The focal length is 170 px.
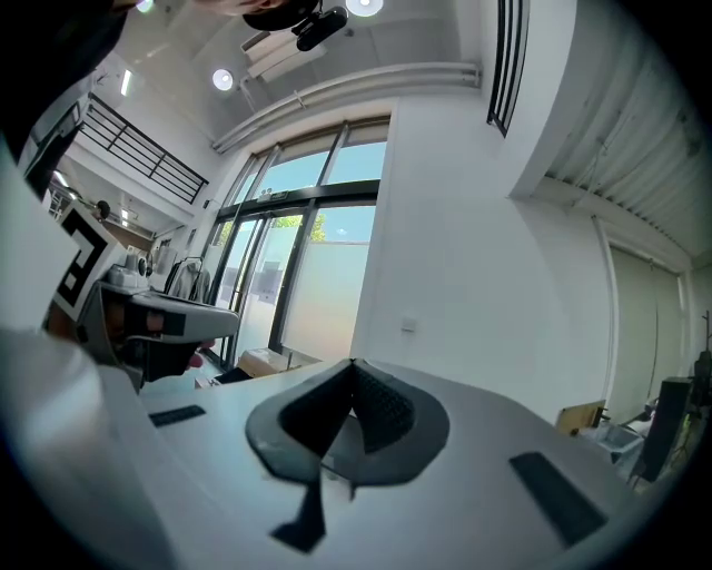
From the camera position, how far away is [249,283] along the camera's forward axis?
6.700 ft

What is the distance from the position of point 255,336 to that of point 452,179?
2643 mm

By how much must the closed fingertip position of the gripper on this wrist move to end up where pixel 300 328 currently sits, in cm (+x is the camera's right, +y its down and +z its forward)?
(-55.0, 45.6, 150.4)

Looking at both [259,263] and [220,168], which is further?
[220,168]

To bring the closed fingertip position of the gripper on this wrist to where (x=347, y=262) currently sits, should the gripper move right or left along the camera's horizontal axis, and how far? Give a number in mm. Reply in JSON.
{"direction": "left", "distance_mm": 77}

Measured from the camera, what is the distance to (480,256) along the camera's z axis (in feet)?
3.332

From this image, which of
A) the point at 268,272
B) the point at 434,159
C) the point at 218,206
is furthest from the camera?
the point at 218,206

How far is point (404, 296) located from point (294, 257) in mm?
1327

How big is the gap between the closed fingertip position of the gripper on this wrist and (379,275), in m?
1.119

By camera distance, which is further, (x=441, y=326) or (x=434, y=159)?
(x=434, y=159)

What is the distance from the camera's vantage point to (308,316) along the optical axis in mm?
1617

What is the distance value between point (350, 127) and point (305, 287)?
2.971m

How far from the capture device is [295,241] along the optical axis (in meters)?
1.923

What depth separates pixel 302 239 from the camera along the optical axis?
1888mm

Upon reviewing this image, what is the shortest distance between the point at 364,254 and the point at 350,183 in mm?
946

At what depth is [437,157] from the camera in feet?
4.328

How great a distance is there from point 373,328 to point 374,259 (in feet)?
1.650

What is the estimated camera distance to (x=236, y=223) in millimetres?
2532

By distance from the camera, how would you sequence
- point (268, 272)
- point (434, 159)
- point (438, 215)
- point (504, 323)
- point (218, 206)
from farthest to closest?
1. point (218, 206)
2. point (268, 272)
3. point (434, 159)
4. point (438, 215)
5. point (504, 323)

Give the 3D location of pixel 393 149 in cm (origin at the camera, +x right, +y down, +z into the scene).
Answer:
(40.0, -138.7, 152.1)

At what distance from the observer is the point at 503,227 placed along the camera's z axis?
1.001 meters

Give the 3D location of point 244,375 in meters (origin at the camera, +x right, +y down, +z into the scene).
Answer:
(-0.886, 0.770, 1.075)

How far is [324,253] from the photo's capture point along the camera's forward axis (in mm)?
1796

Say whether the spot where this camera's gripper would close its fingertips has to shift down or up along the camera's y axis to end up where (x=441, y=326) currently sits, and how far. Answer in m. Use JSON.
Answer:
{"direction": "down", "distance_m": 0.257}

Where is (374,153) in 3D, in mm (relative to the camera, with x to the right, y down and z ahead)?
(251, -1722, 1979)

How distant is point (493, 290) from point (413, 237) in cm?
67.5

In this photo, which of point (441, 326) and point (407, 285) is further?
point (407, 285)
